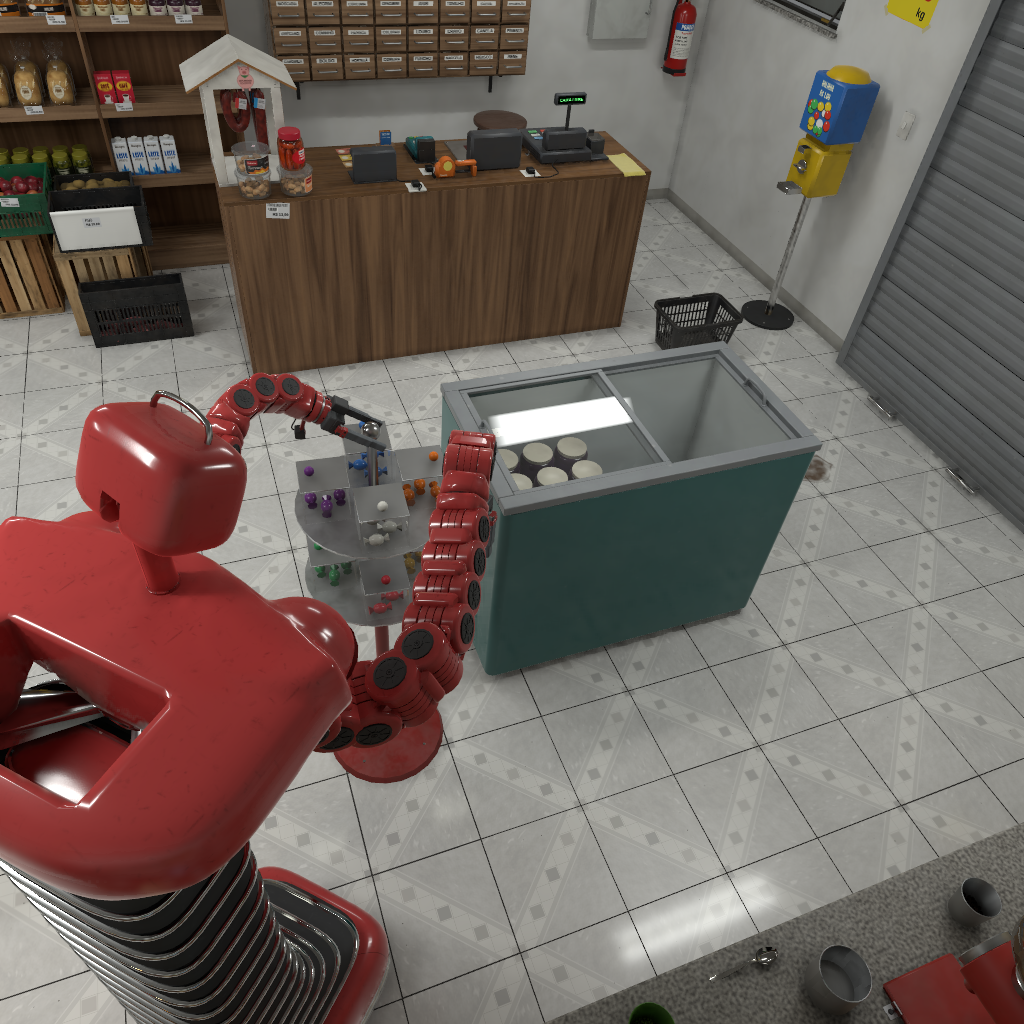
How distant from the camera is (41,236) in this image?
409.4 cm

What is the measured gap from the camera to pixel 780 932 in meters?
1.49

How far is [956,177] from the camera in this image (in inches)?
145.74

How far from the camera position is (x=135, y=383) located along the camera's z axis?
3942mm

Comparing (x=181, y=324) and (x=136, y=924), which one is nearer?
(x=136, y=924)

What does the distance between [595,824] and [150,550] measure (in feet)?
6.59

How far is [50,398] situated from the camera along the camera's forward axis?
3.81 m

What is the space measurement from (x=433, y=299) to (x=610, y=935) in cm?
300.3

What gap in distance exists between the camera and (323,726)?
38.48 inches

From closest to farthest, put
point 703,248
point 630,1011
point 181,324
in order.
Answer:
1. point 630,1011
2. point 181,324
3. point 703,248

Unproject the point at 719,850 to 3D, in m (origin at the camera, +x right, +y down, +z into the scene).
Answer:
(0.648, 1.057, 2.513)

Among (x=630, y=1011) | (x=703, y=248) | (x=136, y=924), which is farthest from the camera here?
(x=703, y=248)

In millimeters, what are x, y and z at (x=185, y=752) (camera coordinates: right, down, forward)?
(-355, 261, 874)

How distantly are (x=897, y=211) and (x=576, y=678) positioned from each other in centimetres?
298.4

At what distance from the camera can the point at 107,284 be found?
4024mm

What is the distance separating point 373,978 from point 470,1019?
1.044ft

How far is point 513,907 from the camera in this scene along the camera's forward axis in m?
2.34

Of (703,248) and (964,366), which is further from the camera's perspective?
(703,248)

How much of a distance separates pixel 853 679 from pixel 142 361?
3.60 m

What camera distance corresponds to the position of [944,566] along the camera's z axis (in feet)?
11.44

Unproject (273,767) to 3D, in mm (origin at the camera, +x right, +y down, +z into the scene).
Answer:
(-265, 284, 895)

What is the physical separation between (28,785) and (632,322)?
14.124 ft

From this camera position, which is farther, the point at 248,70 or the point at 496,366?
the point at 496,366
